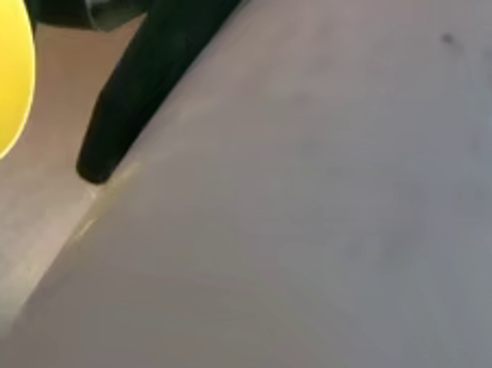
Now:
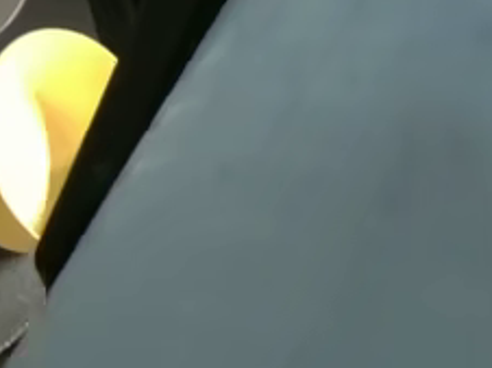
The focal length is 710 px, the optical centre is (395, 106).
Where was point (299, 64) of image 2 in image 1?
moved
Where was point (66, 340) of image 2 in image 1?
on the gripper
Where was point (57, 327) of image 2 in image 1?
on the gripper
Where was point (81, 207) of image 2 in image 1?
on the gripper
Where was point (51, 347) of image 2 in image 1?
on the gripper
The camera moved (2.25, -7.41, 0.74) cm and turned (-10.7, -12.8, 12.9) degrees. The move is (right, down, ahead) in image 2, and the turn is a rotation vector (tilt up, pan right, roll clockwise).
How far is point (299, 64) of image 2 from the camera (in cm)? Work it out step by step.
Same point in image 1: it moved, so can't triangulate
Depth ≈ 7.6 cm
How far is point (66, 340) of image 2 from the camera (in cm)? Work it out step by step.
Same point in image 1: it moves with the camera, so can't triangulate
Depth ≈ 6.6 cm
